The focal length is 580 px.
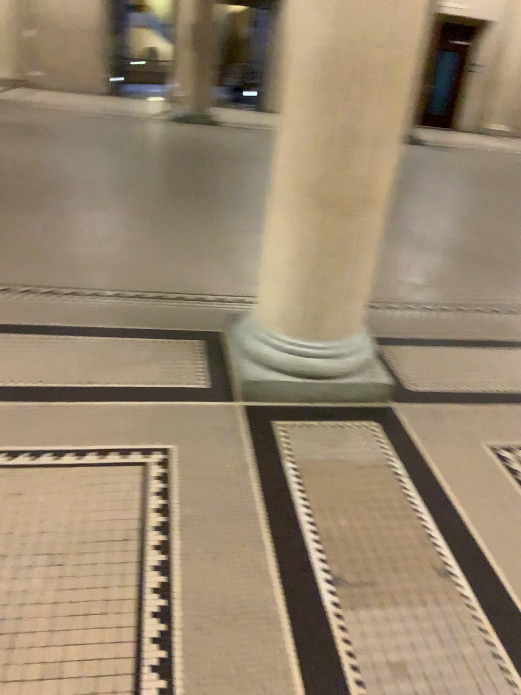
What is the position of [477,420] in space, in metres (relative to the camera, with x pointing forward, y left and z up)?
(2.67, -1.01, -0.37)

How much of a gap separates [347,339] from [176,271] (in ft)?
5.52

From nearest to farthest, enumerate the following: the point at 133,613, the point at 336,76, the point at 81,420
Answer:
1. the point at 133,613
2. the point at 336,76
3. the point at 81,420

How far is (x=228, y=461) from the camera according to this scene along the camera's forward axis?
2.22 m

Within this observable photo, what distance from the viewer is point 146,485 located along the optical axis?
2033 mm

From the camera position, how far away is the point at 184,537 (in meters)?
1.85

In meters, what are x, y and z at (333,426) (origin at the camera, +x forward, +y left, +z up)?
(2.50, -0.32, -0.37)

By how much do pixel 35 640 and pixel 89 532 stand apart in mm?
381

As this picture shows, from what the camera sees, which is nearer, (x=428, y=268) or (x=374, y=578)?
(x=374, y=578)

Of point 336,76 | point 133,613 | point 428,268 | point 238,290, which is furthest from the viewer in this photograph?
point 428,268

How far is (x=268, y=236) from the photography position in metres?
2.53

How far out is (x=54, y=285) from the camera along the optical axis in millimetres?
3537

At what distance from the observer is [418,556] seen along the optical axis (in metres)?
1.88

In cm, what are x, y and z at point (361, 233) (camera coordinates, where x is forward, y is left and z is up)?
(241, -42, 44)

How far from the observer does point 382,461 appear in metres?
2.32

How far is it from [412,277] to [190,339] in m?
2.08

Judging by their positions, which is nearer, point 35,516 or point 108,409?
point 35,516

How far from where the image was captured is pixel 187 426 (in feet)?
7.79

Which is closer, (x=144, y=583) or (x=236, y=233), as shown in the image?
(x=144, y=583)

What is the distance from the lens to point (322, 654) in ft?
5.01

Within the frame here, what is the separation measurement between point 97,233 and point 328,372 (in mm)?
2676

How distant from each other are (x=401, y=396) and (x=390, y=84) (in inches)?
55.1

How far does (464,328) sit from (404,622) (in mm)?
2345
